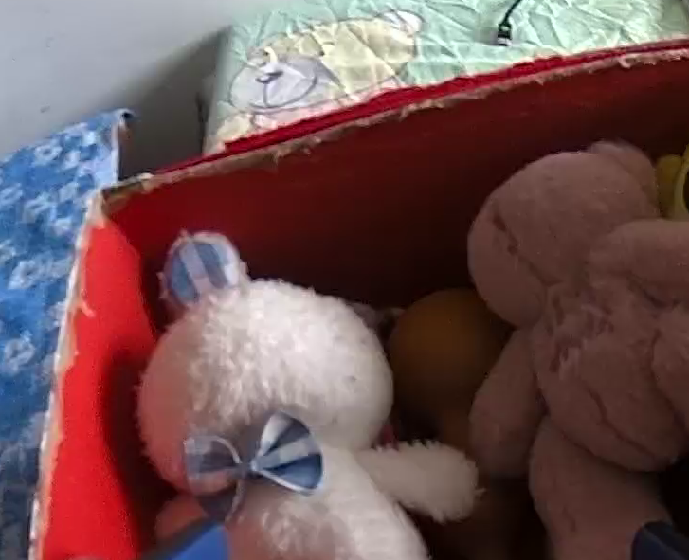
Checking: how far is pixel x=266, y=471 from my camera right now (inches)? Looks like 7.1 in.
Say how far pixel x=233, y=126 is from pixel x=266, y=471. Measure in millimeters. I get 351 mm.
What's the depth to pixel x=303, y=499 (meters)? I'd estimate 0.180 m.
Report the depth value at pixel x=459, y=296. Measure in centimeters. Depth: 26.2 cm.
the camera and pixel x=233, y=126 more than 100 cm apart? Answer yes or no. no
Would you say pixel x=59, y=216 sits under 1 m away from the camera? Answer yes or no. yes
